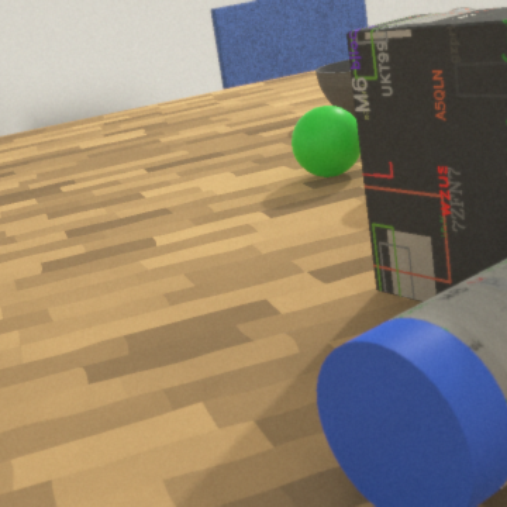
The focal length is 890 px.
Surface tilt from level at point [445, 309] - 1°
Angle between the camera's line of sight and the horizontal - 18°
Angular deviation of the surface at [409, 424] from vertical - 0°
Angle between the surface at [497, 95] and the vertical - 0°
